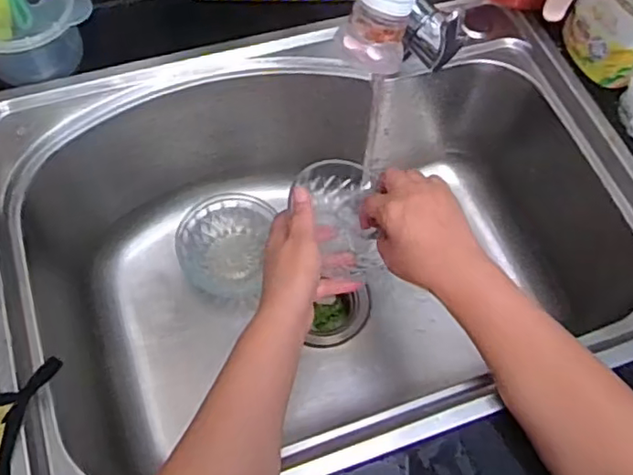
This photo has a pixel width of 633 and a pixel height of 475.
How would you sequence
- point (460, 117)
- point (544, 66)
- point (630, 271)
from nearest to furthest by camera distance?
point (630, 271) < point (544, 66) < point (460, 117)

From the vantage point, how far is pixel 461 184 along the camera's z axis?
2.393 feet

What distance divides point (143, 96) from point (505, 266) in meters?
0.445

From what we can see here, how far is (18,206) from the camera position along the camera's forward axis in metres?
0.528

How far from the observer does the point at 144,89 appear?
609 mm

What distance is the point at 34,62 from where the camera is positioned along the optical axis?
1.924ft

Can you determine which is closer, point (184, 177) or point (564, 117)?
point (564, 117)

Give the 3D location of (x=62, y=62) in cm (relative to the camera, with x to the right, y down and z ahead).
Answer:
(-25.1, -17.2, 59.9)

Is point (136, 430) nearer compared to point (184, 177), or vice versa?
point (136, 430)

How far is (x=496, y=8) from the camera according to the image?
66.2 cm

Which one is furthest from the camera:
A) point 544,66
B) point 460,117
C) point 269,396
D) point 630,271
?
point 460,117

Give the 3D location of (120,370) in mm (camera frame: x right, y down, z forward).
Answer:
(-206, 140, 627)

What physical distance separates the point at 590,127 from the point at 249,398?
16.67 inches

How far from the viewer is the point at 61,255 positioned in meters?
0.580

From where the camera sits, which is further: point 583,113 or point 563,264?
point 563,264

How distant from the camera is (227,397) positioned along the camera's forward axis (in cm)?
40.4

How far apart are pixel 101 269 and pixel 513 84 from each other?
0.478 metres

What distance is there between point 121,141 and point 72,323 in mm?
192

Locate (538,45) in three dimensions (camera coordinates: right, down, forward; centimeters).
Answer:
(23.5, -20.3, 64.5)

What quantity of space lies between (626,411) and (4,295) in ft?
1.536

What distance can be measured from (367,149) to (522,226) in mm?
205

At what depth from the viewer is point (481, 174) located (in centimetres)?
73.9

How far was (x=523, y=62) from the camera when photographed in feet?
2.093
